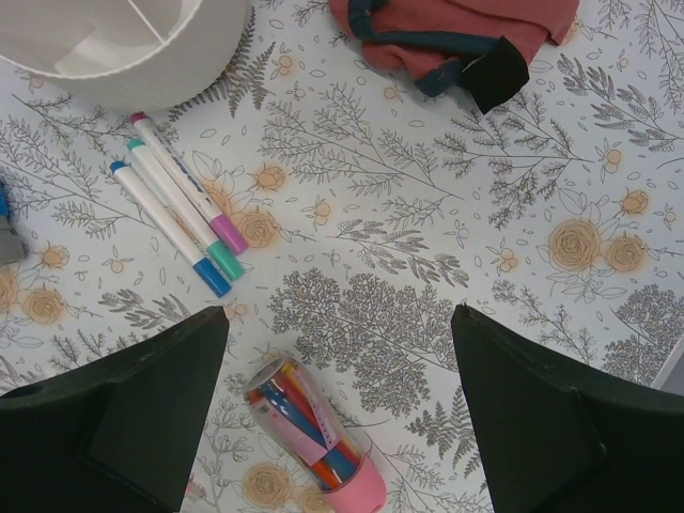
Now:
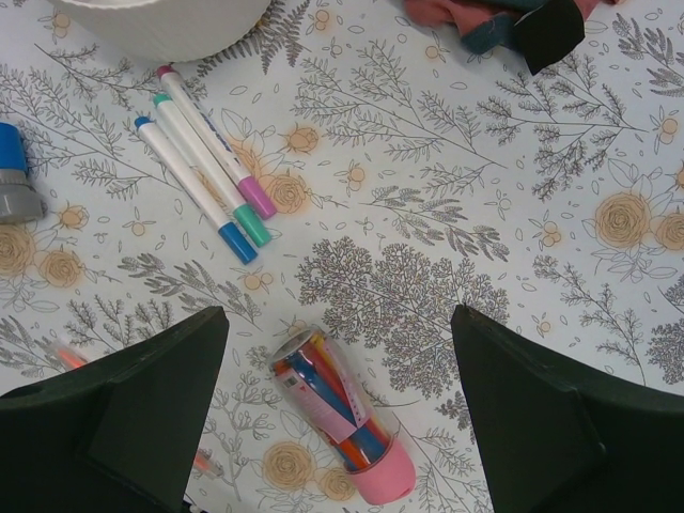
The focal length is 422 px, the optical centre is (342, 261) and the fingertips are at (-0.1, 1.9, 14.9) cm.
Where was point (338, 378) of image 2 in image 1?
[308, 405]
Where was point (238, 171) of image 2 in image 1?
[210, 211]
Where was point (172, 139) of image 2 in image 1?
[146, 181]
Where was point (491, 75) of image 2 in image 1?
[446, 113]
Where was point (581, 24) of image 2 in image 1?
[525, 67]
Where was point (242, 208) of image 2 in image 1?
[215, 245]
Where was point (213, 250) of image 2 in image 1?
[189, 284]
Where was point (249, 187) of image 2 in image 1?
[221, 225]
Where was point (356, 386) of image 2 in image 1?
[326, 410]
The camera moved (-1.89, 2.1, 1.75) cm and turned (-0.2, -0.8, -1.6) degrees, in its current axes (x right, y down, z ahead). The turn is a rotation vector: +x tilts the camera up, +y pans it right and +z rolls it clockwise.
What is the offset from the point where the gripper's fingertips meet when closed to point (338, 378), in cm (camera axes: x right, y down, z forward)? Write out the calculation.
Match in image 1: (308, 405)
Lens distortion: small
Corrected for the turn = (308, 405) rotated by (0.2, 0.8, 1.6) degrees = (310, 402)
Shift in x = 310 - 338 = -28 px
Pixels from centre = 310 - 342 = -32 px
Depth = (focal length * move right - pixels from centre * move ahead) / shift = (422 * (-1.89) - (-32) * 1.75) / (-28) = (-797.58 - (-56)) / (-28) = -741.58 / (-28) = 26.5 cm
Right of the camera = (x - centre x) * depth / focal length = (338 - 342) * 26.5 / 422 = -0.3 cm
Down from the camera = (y - centre y) * depth / focal length = (378 - 261) * 26.5 / 422 = 7.3 cm
Offset = (right, down, depth) - fingertips = (-0.3, 7.3, 26.5) - (-0.1, 1.9, 14.9) = (-0.2, 5.4, 11.6) cm
Is that point where the fingertips would close? no
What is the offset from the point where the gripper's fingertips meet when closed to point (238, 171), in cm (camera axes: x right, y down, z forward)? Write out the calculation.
Match in image 1: (210, 211)
Lens distortion: small
Corrected for the turn = (210, 211) rotated by (0.2, 0.8, 1.6) degrees = (218, 206)
Shift in y = 206 - 171 = 35 px
Pixels from centre = 206 - 261 = -55 px
Depth = (focal length * move down - pixels from centre * move ahead) / shift = (422 * 2.1 - (-55) * 1.75) / 35 = (886.2 - (-96.25)) / 35 = 982.45 / 35 = 28.1 cm
Right of the camera = (x - centre x) * depth / focal length = (238 - 342) * 28.1 / 422 = -6.9 cm
Down from the camera = (y - centre y) * depth / focal length = (171 - 261) * 28.1 / 422 = -6.0 cm
Offset = (right, down, depth) - fingertips = (-6.9, -6.0, 28.1) - (-0.1, 1.9, 14.9) = (-6.8, -7.9, 13.2) cm
Is that point where the fingertips would close? no
